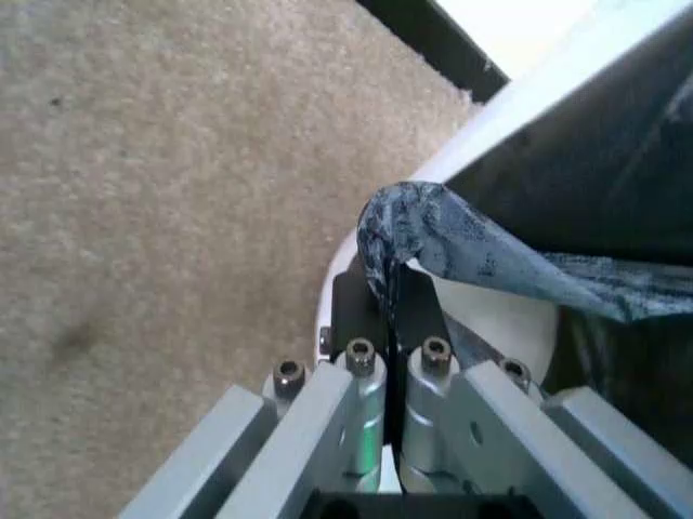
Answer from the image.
Using depth, how far is the spot at pixel (25,340) from the spot at pixel (131,223)? A rough figure will do. About 64 mm
Using depth, how far is the spot at pixel (229,107) from the spot at pixel (420,456)? A rough figure will do. About 236 mm
Using depth, how far is the spot at pixel (91,270) from the spot at pixel (326,68)? A rough figure will do. About 246 mm
Which is nearer in depth, the spot at pixel (25,340) or the spot at pixel (326,68)? The spot at pixel (25,340)
the spot at pixel (420,456) or the spot at pixel (131,223) nearer to camera The spot at pixel (420,456)
Is the spot at pixel (91,270) nearer the camera than the spot at pixel (229,107), or is it the reverse? The spot at pixel (91,270)
Please tell me the depth of the spot at pixel (298,213) as seen from the camera. A rough figure will do. About 281 mm
